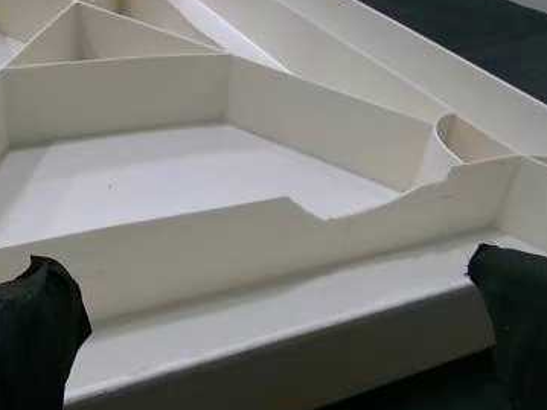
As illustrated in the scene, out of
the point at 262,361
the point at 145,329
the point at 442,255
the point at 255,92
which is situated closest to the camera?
the point at 262,361

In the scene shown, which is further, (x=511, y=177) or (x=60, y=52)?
(x=60, y=52)

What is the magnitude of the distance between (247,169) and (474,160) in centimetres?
9.1

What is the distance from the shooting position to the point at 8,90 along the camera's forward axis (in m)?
0.243

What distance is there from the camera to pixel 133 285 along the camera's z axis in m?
0.171

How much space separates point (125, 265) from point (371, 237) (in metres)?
0.085

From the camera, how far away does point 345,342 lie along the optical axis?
0.498ft

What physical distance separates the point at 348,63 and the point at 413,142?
9.1cm

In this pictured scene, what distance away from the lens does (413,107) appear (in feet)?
0.983

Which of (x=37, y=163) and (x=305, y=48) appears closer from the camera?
(x=37, y=163)

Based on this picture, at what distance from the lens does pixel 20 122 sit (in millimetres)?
249

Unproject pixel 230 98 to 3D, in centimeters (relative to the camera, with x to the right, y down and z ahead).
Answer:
(-2.0, -5.0, 29.4)

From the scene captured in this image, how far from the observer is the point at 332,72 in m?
0.336

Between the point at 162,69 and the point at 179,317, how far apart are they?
136 millimetres

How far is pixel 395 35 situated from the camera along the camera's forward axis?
34.5 cm

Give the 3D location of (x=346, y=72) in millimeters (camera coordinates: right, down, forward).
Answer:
(38, -69, 330)

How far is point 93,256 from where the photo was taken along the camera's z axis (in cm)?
16.0

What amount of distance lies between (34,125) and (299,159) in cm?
11.4

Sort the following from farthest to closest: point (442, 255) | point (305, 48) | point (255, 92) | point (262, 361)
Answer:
point (305, 48), point (255, 92), point (442, 255), point (262, 361)

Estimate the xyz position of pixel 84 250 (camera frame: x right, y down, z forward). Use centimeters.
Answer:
(-4.9, 1.2, 15.8)

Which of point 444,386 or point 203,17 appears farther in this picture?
point 203,17

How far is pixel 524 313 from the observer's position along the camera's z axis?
90mm
